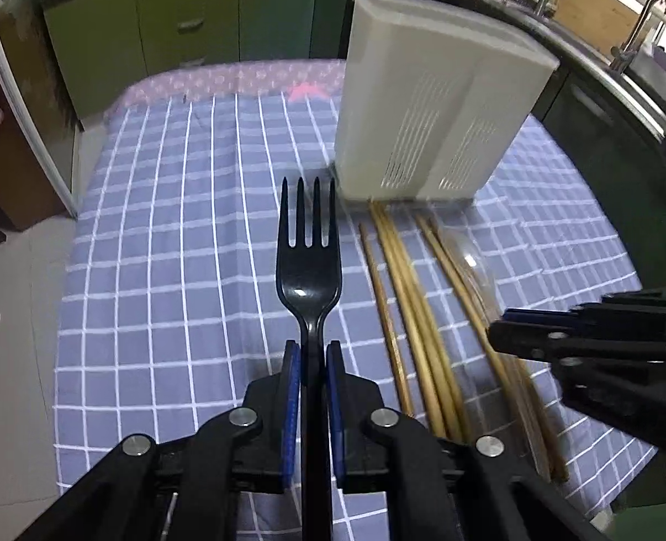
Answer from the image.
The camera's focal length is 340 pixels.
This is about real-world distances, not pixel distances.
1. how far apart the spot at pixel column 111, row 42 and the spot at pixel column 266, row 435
Straight line: 167.1 cm.
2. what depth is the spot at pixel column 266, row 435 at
Roughly 7.4 cm.
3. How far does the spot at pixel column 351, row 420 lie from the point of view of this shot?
That's 8.0 cm.
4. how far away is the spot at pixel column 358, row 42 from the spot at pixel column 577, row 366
I'd say 20.3 cm.
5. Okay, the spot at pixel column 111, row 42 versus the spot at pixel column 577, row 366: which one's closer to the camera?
Going with the spot at pixel column 577, row 366.
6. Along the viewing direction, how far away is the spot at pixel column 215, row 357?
It's 19.8 cm away.
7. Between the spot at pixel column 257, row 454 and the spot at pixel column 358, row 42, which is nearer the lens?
The spot at pixel column 257, row 454 is closest.
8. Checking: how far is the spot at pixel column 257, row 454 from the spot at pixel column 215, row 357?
Close to 14.2 cm.
